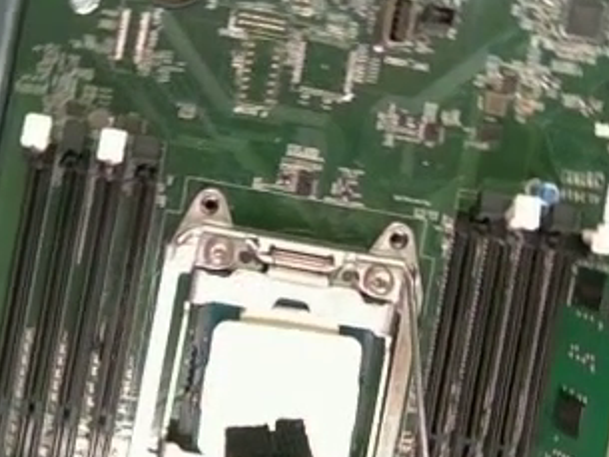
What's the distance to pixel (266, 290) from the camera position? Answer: 226 mm
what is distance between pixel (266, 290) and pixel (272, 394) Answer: 29 mm
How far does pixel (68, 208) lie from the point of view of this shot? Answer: 219 mm
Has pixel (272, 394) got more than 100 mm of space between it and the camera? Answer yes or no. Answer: yes
